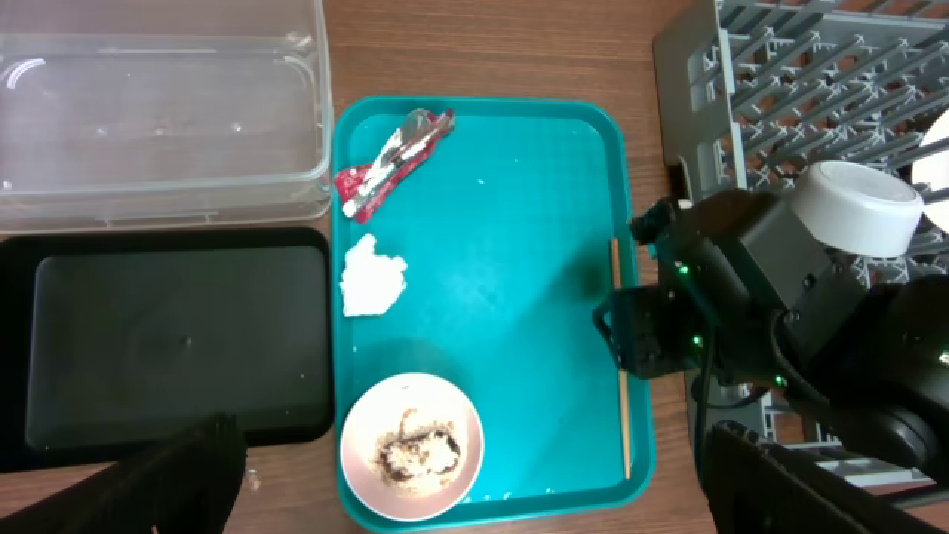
Would shoving the black tray located at (166, 325) rightward bring it closer to the middle of the picture?
Options: no | yes
yes
If I pad the canvas so the black tray located at (166, 325) ends up centred, which side needs the extra padding, left or right?
Options: left | right
left
